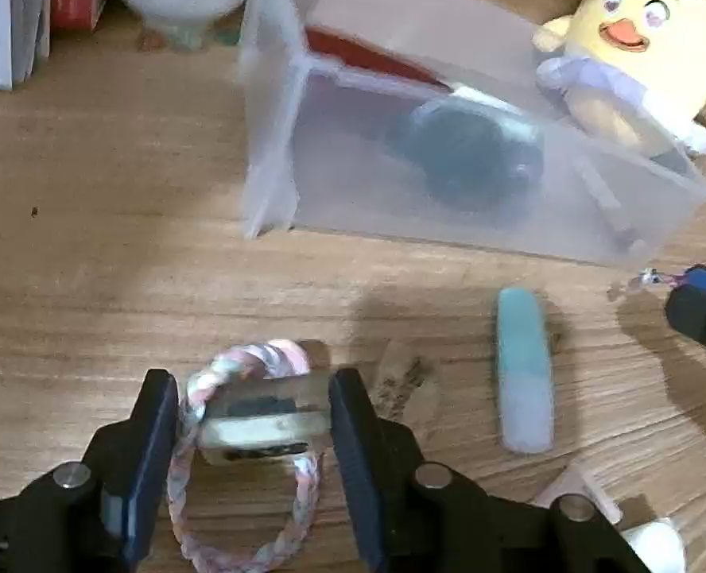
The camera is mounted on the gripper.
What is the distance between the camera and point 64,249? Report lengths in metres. 0.152 m or so.
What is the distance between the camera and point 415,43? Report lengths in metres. 0.292 m or so.
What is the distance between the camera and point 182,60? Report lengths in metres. 0.253 m or so.
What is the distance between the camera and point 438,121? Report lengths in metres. 0.158 m or so.
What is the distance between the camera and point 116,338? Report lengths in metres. 0.141 m or so.
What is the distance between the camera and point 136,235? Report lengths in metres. 0.168 m or so.
